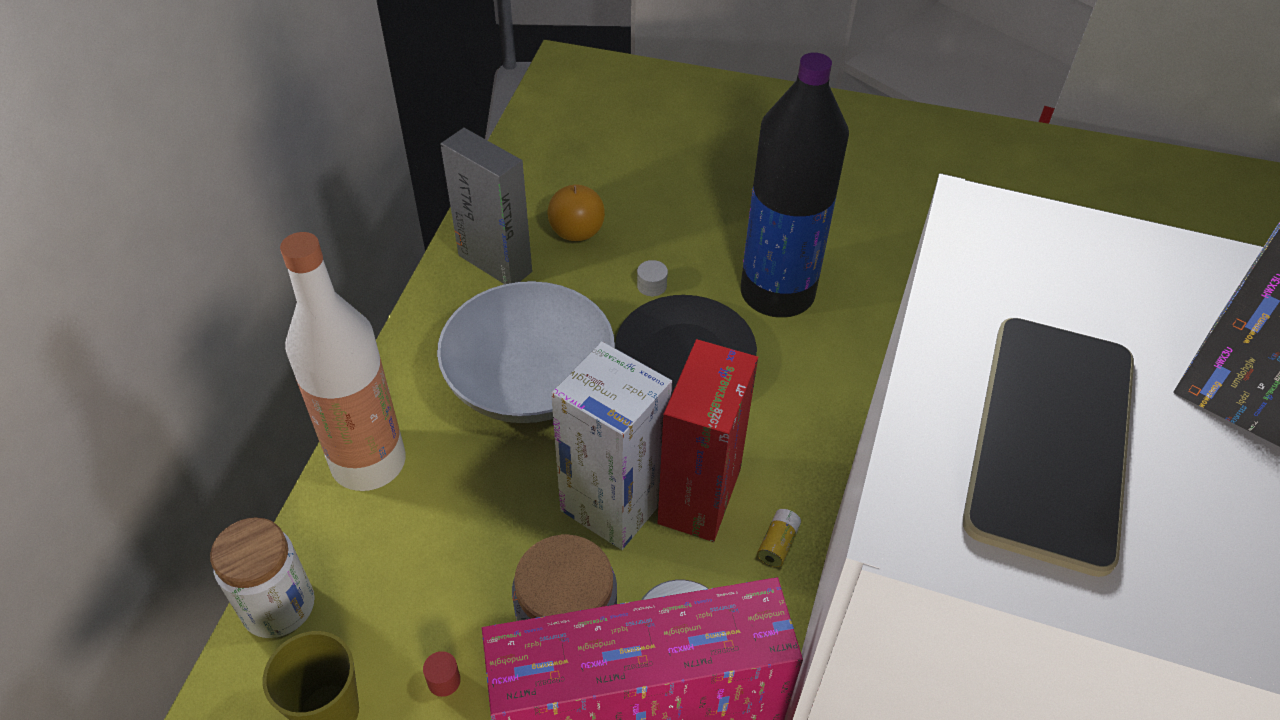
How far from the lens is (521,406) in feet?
3.67

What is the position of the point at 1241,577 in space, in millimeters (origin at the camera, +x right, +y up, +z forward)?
(287, -104, 507)

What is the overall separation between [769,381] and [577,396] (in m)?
0.32

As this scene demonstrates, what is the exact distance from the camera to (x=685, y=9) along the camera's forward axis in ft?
5.62

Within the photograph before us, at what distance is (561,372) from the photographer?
115.1 cm

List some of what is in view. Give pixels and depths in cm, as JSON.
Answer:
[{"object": "jar", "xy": [262, 577], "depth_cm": 87.9}, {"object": "box", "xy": [704, 438], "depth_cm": 90.4}]

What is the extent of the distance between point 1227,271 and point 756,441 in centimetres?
53.5

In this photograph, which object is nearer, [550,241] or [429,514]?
[429,514]

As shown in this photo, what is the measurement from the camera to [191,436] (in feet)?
4.42

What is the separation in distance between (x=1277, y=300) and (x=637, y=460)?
536 mm

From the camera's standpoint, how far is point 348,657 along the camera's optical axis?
33.91 inches

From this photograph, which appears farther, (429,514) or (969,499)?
(429,514)

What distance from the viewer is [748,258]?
1.18m

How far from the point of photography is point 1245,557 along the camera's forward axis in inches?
20.24

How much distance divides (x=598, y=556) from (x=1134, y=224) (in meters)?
0.46

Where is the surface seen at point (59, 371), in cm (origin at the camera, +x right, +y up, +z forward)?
(-59.2, -1.2, 108.4)

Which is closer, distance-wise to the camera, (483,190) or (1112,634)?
(1112,634)

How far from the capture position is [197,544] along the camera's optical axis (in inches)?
55.77
